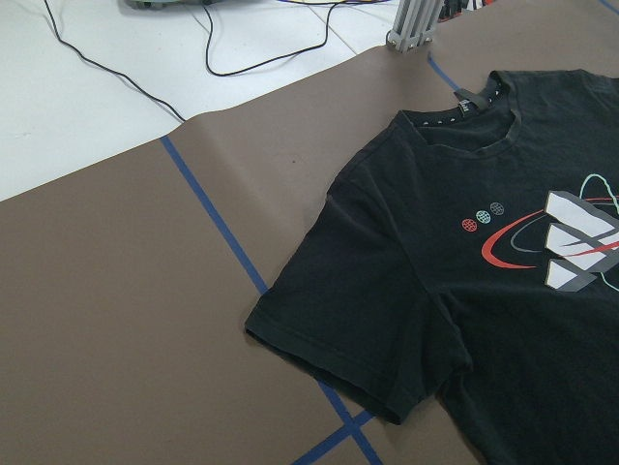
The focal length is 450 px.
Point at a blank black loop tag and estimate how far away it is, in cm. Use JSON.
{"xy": [462, 94], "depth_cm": 64.1}
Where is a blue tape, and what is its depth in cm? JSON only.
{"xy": [181, 165], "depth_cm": 54.4}
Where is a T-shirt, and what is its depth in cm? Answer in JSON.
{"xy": [452, 275], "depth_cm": 49.8}
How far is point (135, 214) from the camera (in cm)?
50.6
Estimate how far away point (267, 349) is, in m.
0.445
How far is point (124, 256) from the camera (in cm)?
48.1
